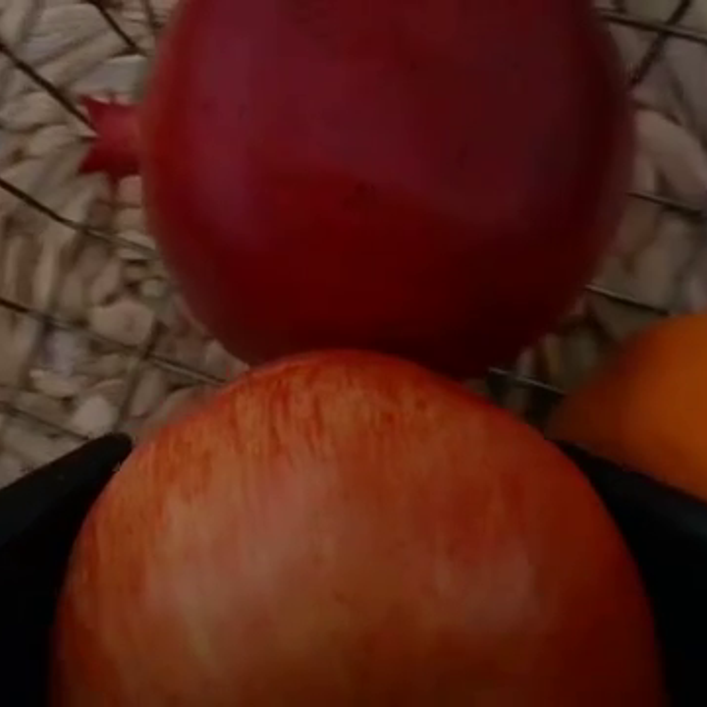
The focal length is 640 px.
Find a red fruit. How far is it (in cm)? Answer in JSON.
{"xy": [348, 550], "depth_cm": 6.6}
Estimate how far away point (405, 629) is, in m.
0.06
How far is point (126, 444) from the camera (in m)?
0.10
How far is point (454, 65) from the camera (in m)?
0.08
